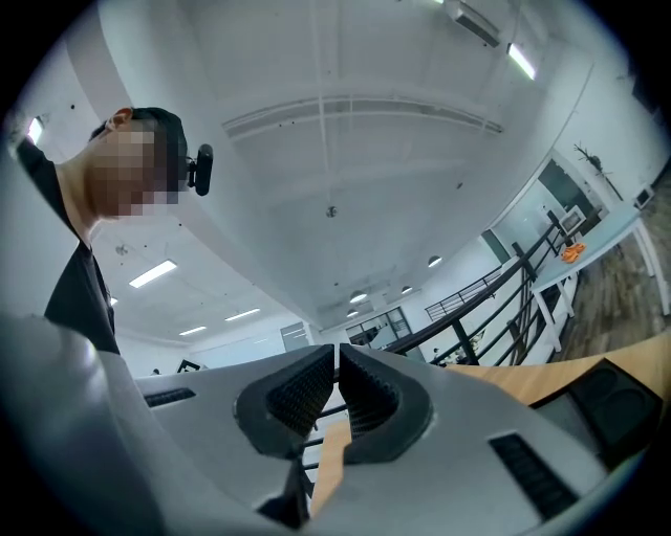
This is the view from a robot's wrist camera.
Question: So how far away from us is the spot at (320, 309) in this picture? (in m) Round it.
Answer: 6.8 m

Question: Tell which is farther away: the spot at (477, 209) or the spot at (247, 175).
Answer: The spot at (477, 209)

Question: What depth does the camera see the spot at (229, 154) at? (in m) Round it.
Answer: 1.4 m

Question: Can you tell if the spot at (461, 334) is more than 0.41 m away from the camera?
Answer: Yep

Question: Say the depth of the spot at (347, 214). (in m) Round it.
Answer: 3.3 m

